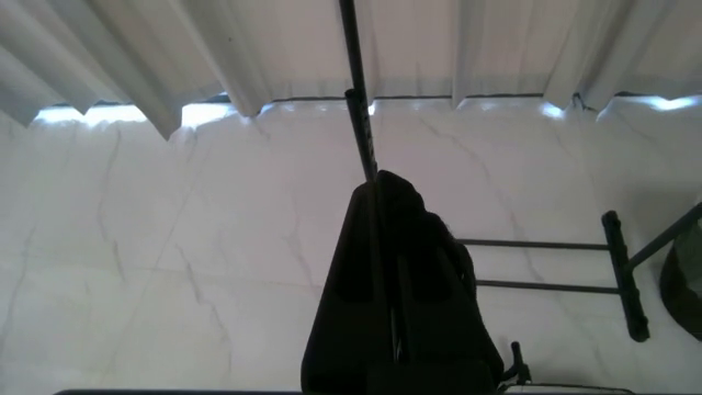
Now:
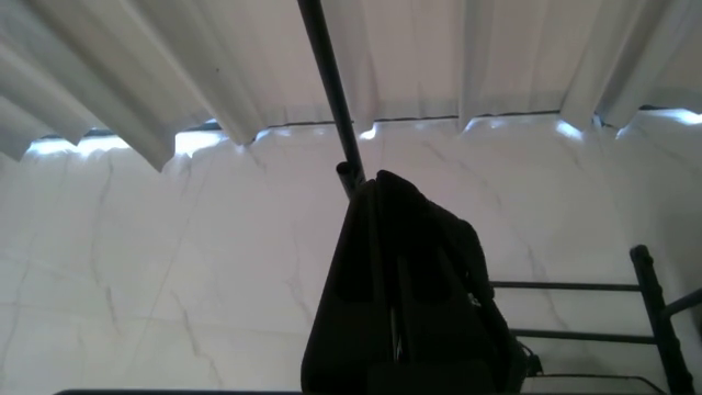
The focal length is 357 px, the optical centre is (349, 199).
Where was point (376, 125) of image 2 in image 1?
[376, 102]
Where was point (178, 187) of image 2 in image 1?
[184, 153]
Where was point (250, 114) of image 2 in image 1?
[258, 87]
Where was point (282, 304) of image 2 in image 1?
[282, 258]
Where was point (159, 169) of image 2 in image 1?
[166, 138]
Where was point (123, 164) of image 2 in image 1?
[130, 133]
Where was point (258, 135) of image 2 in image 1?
[263, 108]
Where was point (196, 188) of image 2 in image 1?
[202, 154]
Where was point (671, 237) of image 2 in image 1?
[638, 205]
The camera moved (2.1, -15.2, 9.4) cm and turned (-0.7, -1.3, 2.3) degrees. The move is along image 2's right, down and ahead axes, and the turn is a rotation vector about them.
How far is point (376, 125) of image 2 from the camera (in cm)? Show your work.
In image 1: (376, 102)
Lens distortion: small
Corrected for the turn = (376, 102) rotated by (0.7, 1.3, -2.3) degrees = (380, 96)
Disparity in y = 96 - 125 = -29 px
Pixels from centre = 96 - 199 = -103 px
Depth = (focal length * move down - pixels from centre * move ahead) / disparity = (357 * (-15.2) - (-103) * 9.4) / (-29) = (-5426.4 - (-968.2)) / (-29) = -4458.2 / (-29) = 153.7 cm
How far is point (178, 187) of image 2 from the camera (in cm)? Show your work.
In image 1: (184, 153)
Lens distortion: small
Corrected for the turn = (184, 153) rotated by (0.7, 1.3, -2.3) degrees = (192, 155)
Disparity in y = 155 - 187 = -32 px
Pixels from centre = 155 - 199 = -44 px
Depth = (focal length * move down - pixels from centre * move ahead) / disparity = (357 * (-15.2) - (-44) * 9.4) / (-32) = (-5426.4 - (-413.6)) / (-32) = -5012.8 / (-32) = 156.7 cm
